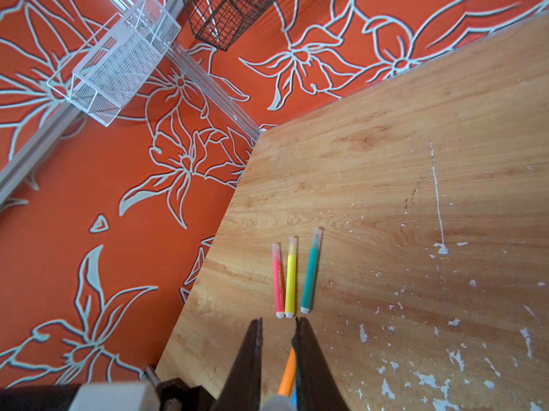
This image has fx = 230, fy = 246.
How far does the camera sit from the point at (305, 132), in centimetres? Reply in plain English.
The depth of the point at (305, 132) is 62.6 cm.
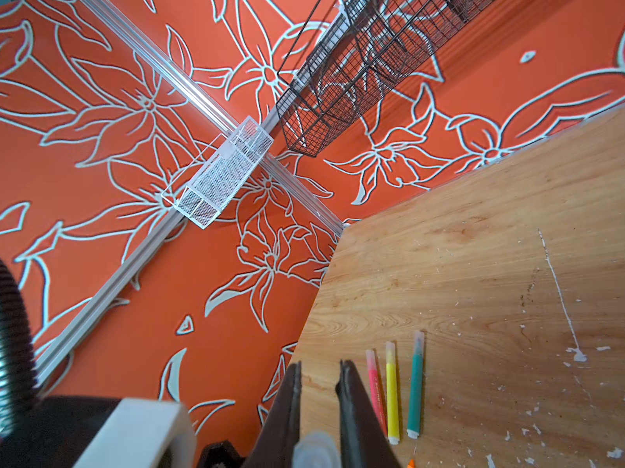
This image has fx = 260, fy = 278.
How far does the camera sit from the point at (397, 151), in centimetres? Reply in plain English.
The depth of the point at (397, 151) is 63.8 cm.
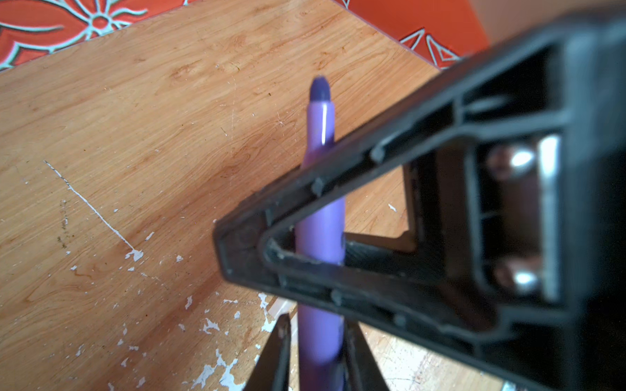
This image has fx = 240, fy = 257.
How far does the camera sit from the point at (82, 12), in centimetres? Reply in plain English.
The depth of the point at (82, 12) is 38.6 cm.
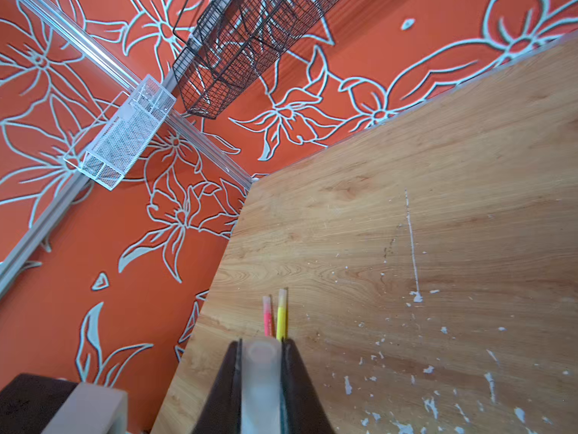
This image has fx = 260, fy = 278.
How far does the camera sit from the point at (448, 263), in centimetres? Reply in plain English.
The depth of the point at (448, 263) is 35.0 cm.
